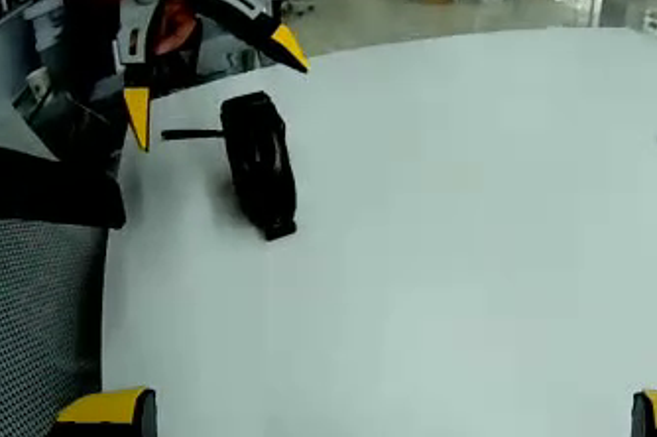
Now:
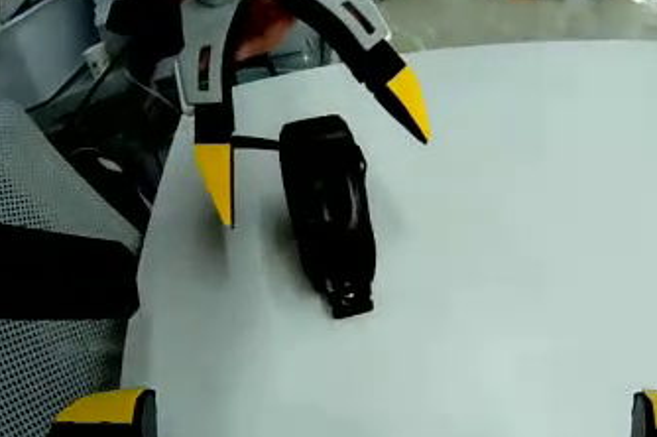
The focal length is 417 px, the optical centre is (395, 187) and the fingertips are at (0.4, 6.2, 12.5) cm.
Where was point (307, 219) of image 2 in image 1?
[243, 165]
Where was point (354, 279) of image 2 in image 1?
[281, 213]
